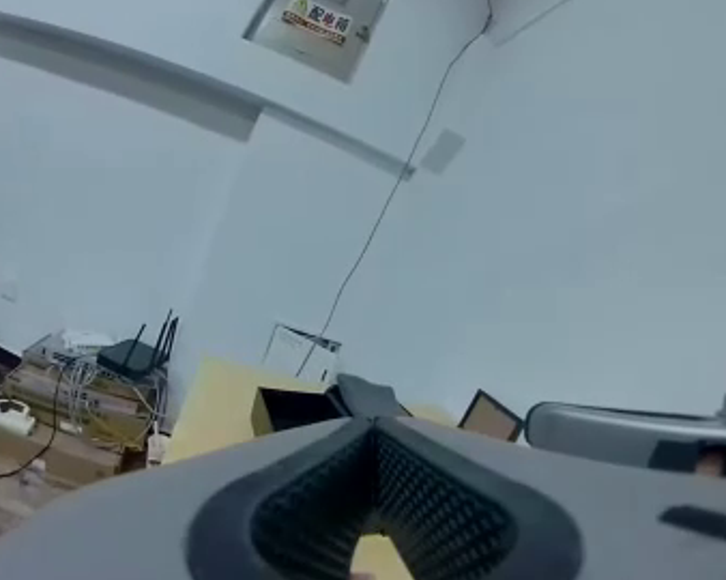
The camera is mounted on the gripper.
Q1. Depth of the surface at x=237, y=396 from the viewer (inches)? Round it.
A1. 21 inches

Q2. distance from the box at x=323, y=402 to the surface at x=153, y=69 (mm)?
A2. 1411 millimeters

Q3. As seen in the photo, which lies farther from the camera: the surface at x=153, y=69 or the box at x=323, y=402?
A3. the surface at x=153, y=69

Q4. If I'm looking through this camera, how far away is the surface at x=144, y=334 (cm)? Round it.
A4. 119 centimeters

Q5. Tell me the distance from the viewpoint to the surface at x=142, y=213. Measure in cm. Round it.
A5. 111 centimeters

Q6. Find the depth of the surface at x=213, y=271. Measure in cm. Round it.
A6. 116 centimeters

